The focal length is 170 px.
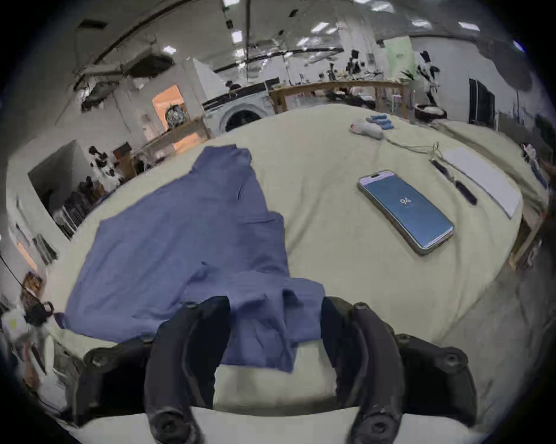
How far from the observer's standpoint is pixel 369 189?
0.721 ft

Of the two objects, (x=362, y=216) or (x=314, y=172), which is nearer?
(x=362, y=216)

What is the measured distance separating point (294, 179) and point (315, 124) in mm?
408

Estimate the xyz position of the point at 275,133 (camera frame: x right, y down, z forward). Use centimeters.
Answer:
(-0.7, -33.5, 58.6)

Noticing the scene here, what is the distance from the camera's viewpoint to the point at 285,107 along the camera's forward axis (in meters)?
1.366

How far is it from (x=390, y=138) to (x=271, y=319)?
47.6 cm

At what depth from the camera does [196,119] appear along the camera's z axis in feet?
4.120

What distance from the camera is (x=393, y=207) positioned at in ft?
0.610

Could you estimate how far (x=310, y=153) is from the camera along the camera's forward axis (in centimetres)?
36.9

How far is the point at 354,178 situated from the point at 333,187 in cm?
4.3

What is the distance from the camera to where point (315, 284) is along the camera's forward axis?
0.153 m

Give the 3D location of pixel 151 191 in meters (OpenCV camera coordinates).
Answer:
(-0.485, -0.120, 0.527)

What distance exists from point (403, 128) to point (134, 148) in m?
7.059

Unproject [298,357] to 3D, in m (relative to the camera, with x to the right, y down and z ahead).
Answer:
(0.018, 0.112, 0.111)

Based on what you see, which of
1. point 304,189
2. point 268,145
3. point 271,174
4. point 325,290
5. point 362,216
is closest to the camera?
point 325,290

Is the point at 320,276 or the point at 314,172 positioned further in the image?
the point at 314,172

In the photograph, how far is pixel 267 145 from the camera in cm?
49.3

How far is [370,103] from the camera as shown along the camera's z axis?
9.756 ft

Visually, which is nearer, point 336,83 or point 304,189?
point 304,189

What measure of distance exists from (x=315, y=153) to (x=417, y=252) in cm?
30.4

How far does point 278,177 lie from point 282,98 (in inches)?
55.85

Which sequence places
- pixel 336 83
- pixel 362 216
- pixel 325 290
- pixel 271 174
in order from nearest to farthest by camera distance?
pixel 325 290, pixel 362 216, pixel 271 174, pixel 336 83

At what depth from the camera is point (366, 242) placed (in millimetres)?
176
